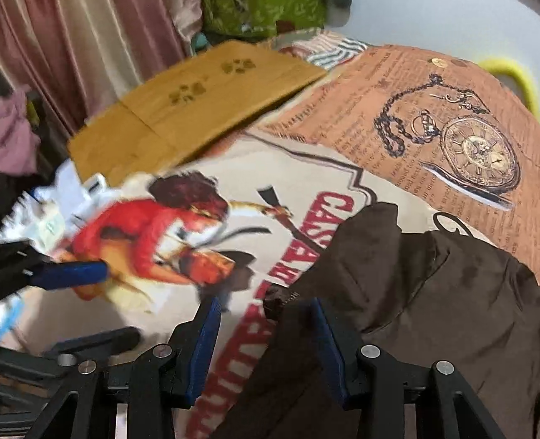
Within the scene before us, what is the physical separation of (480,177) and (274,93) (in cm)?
35.9

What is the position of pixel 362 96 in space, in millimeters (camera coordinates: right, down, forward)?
(138, -187, 338)

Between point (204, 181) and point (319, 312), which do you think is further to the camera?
point (204, 181)

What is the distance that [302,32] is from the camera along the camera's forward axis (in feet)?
2.272

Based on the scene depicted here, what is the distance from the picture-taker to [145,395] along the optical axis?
0.051 m

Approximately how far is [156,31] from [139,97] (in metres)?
0.961

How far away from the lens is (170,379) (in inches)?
2.45

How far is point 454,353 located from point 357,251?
0.321ft

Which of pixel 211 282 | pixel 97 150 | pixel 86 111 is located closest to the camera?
pixel 211 282

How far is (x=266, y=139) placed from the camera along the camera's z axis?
30.8 centimetres

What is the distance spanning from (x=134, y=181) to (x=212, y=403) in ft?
0.697

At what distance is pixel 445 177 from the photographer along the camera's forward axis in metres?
0.248

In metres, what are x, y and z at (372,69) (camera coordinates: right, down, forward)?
(0.181, -0.268, 0.373)

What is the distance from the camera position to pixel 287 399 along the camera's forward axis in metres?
0.108

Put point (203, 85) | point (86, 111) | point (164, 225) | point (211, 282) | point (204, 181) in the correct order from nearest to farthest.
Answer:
point (211, 282)
point (164, 225)
point (204, 181)
point (203, 85)
point (86, 111)

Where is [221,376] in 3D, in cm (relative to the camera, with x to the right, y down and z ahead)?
(-2.7, 8.8, 12.5)

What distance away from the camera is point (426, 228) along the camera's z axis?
0.691ft

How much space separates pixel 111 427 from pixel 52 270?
0.119m

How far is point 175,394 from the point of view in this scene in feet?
0.187

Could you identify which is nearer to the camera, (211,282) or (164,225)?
(211,282)

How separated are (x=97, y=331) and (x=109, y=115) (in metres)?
0.505

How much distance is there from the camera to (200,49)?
4.080ft

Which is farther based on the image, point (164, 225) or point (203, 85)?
point (203, 85)
